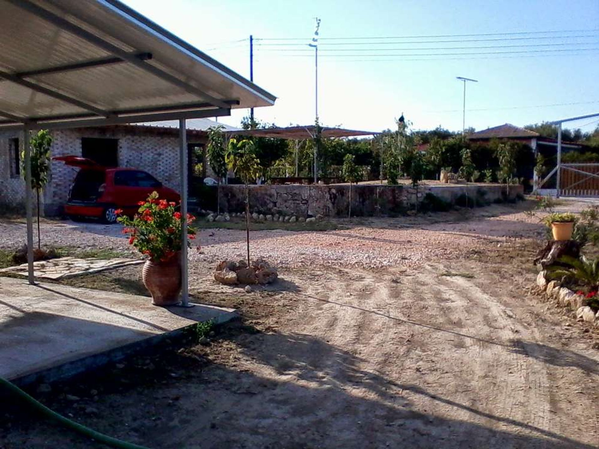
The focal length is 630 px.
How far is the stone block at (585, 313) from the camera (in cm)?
697.3
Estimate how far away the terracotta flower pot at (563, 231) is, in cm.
996.1
